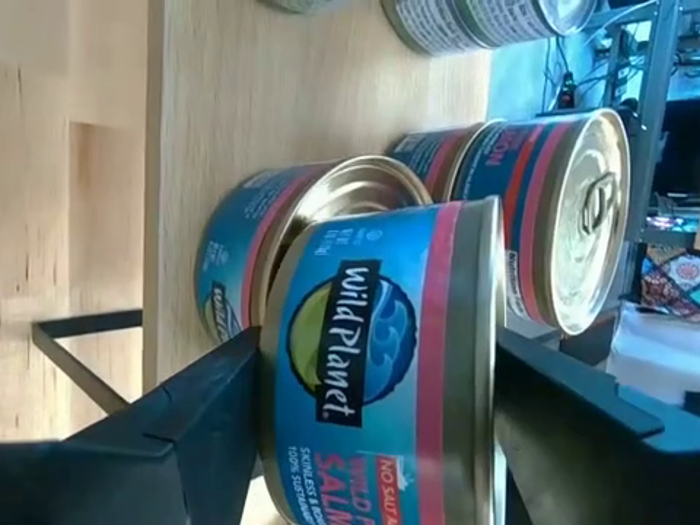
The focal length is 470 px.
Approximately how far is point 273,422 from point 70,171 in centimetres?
23.0

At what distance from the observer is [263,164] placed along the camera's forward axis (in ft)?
0.556

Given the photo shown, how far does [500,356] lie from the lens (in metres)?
0.092

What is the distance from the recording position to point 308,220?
0.438ft

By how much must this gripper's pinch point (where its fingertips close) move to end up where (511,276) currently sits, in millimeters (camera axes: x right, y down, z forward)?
(49, -14, 60)

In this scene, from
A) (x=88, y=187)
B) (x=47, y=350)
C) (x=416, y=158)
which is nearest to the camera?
(x=416, y=158)

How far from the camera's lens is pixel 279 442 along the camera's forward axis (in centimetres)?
8.5

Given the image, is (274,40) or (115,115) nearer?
(274,40)

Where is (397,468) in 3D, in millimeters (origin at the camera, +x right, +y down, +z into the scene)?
(8, 34, 77)

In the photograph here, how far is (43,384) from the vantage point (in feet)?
0.846

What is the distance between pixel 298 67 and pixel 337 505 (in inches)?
5.80

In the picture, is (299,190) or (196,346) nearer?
(299,190)

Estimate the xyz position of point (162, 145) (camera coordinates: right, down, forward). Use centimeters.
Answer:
(-5.7, -3.6, 14.2)

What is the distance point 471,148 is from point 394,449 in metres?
0.134

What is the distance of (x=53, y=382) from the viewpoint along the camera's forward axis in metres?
0.262

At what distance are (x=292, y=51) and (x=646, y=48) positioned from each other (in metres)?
3.315

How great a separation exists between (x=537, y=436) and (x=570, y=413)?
12mm

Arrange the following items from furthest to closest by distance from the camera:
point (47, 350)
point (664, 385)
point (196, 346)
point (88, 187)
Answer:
point (664, 385) → point (88, 187) → point (47, 350) → point (196, 346)

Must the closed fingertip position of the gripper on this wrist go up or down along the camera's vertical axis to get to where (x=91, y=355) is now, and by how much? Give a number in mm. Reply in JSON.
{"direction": "down", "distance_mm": 36}

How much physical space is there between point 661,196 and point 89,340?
312.3 cm

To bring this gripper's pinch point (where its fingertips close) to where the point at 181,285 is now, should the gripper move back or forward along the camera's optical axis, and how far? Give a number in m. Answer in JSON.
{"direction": "forward", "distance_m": 0.044}

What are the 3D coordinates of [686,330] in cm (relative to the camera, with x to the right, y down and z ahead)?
(321.7, 65.1, 458.6)

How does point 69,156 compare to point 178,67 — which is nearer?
point 178,67

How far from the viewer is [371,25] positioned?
0.650 ft

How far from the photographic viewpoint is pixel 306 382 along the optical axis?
0.083m

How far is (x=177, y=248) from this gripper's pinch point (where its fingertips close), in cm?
7.8

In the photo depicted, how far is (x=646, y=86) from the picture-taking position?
253.4 centimetres
